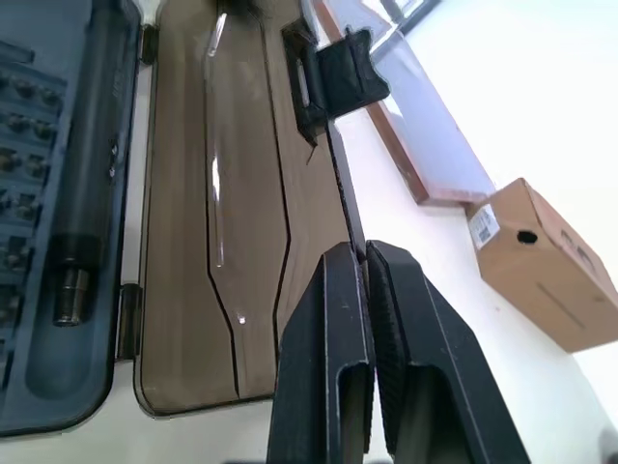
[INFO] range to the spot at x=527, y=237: 41 centimetres
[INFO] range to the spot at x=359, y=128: 43 centimetres
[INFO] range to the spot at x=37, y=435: 12 centimetres
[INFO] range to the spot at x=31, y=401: 12 centimetres
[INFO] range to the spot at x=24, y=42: 17 centimetres
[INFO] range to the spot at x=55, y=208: 14 centimetres
